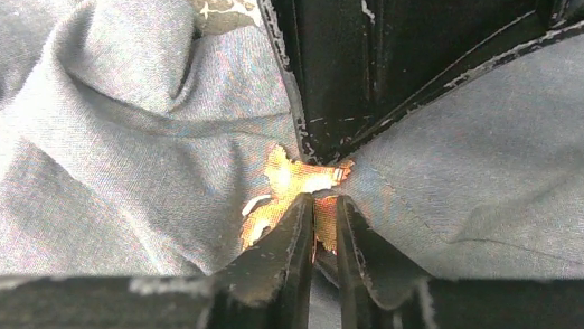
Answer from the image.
**Suppose a fan blew on the shirt cloth located at [88, 109] from the side that faces away from the centre of the picture. Which way would it get pushed, right or left?**
right

**To centre the shirt cloth located at [88, 109] in a zoomed-in view, which direction should the image itself be dragged, right or left?**
right

